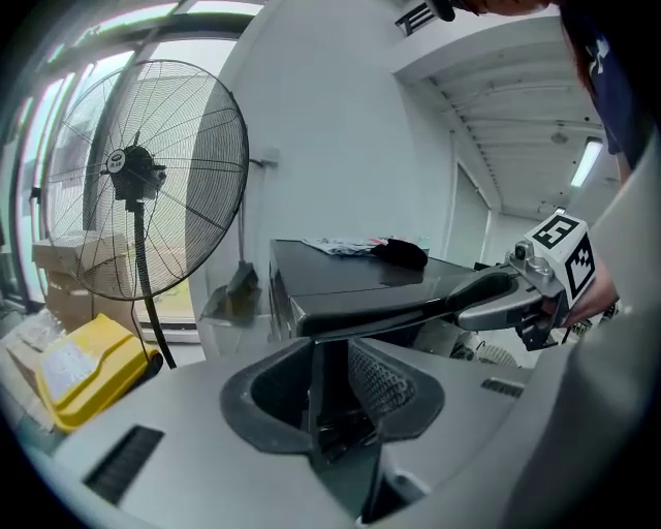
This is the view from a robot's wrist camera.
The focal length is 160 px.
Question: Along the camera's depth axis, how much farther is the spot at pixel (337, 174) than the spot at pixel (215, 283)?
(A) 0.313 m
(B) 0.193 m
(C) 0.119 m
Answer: B

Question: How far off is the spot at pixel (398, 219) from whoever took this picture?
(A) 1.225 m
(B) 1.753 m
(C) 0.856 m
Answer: A

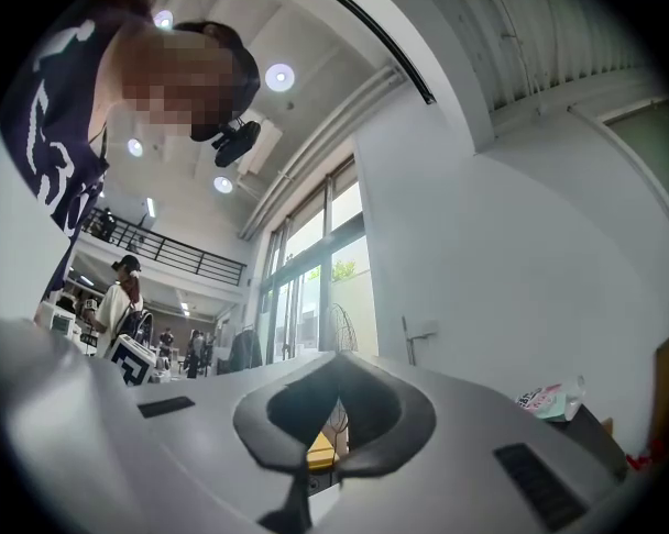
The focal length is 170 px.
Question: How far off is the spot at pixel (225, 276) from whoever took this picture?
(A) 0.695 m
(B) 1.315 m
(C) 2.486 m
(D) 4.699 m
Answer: D

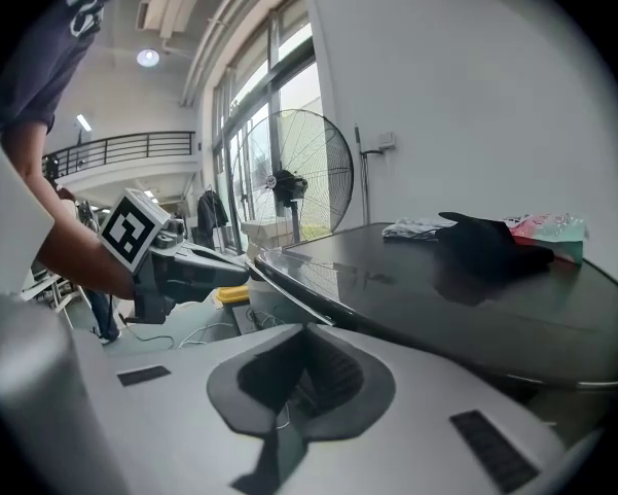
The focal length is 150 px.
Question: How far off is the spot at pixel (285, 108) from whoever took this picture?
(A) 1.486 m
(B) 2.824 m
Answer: A

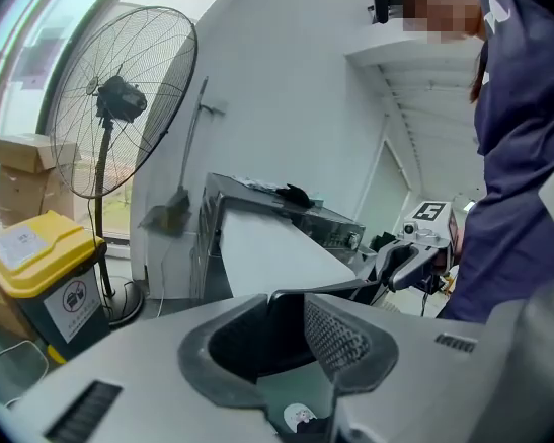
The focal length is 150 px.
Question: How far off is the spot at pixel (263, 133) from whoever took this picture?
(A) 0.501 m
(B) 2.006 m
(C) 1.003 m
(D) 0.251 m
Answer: C

